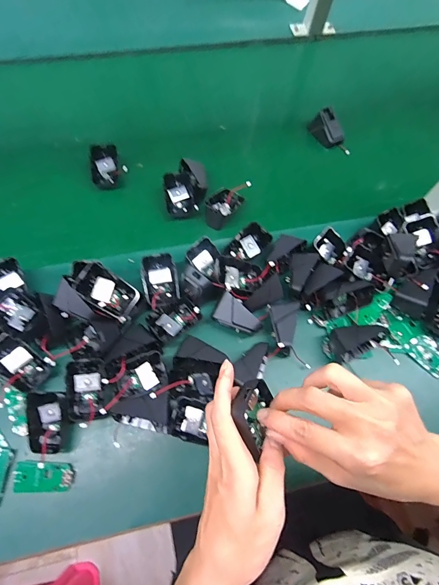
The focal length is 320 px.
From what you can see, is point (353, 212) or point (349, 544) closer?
point (349, 544)

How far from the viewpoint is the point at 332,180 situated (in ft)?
3.589

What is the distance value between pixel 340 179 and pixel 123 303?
923mm

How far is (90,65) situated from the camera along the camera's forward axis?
0.580m

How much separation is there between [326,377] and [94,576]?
1.072 metres

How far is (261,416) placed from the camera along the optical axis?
25.2 cm

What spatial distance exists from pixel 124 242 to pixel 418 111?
819 millimetres

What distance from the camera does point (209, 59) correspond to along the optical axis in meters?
0.732

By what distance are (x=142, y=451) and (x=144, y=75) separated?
2.067ft

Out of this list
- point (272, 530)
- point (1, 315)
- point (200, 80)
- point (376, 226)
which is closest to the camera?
point (272, 530)

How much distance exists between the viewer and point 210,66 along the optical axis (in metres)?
0.744

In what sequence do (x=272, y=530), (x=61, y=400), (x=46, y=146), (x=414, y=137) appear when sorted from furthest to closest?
(x=414, y=137)
(x=46, y=146)
(x=61, y=400)
(x=272, y=530)

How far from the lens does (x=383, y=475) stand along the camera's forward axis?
0.208m

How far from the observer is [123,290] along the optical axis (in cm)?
40.7

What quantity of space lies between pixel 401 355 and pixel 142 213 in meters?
0.492

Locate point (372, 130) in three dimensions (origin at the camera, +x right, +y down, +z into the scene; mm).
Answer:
(425, -450, 948)

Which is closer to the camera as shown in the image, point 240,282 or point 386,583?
point 386,583

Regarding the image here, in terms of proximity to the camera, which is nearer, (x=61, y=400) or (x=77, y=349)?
(x=61, y=400)

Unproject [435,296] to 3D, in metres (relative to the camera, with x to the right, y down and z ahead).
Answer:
(0.290, 0.007, 0.451)

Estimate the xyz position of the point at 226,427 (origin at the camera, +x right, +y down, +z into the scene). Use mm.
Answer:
(5, 99, 234)

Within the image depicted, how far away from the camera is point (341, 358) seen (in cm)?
42.9

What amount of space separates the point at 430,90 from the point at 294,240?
2.244 feet

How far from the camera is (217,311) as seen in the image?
0.420 metres
